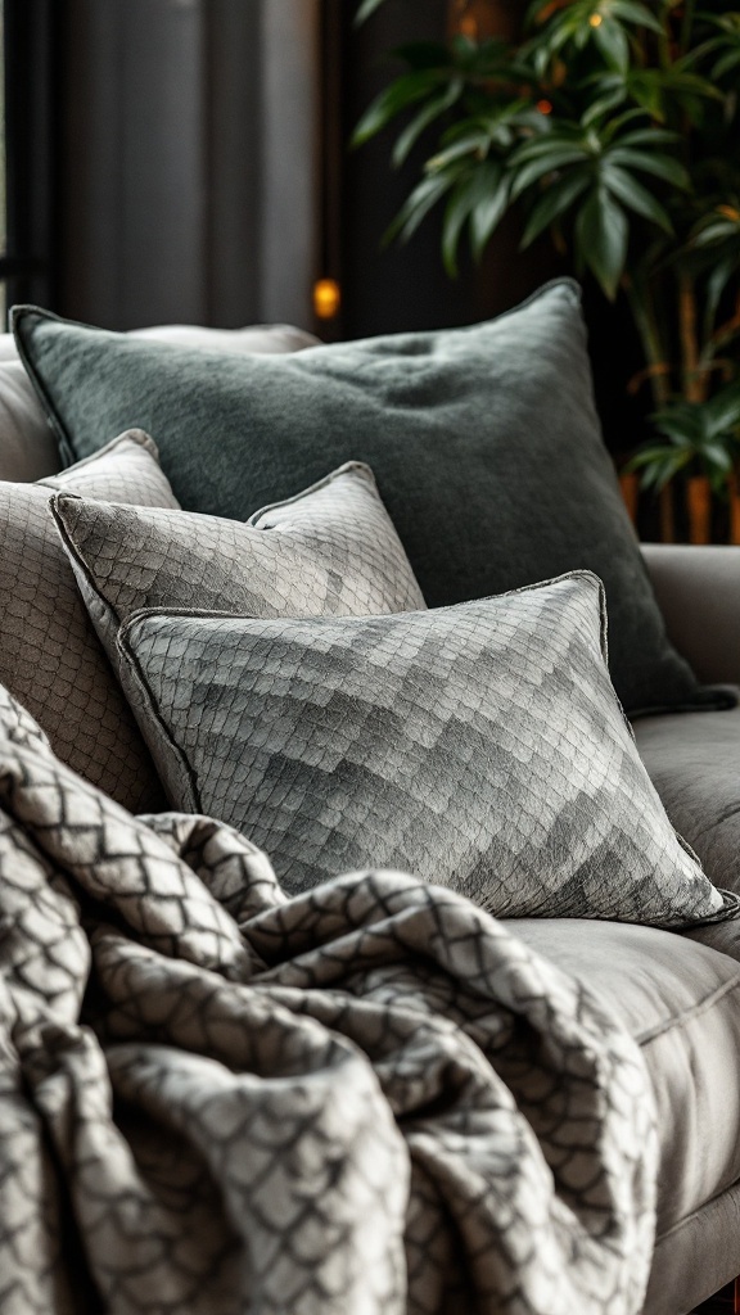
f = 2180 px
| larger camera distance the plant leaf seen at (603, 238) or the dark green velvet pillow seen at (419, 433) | plant leaf |
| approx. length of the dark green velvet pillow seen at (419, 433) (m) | 0.63 |
